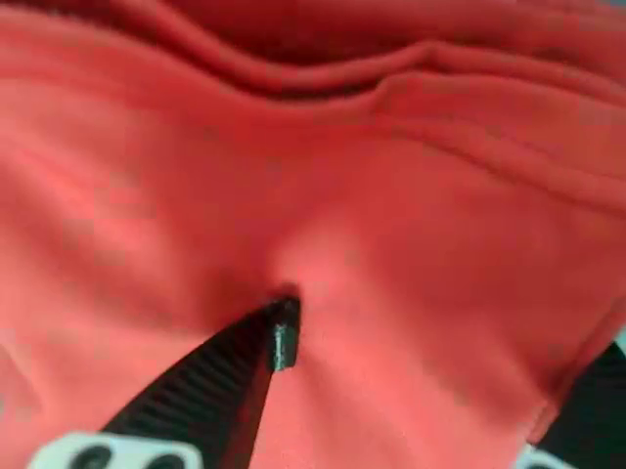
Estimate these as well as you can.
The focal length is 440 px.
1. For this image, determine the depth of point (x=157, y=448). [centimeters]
7.5
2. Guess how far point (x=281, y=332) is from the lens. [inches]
4.6
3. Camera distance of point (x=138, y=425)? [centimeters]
8.1
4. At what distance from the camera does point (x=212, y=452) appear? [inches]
3.1
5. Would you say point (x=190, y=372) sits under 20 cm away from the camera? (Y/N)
Y
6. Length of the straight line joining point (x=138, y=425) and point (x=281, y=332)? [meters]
0.044
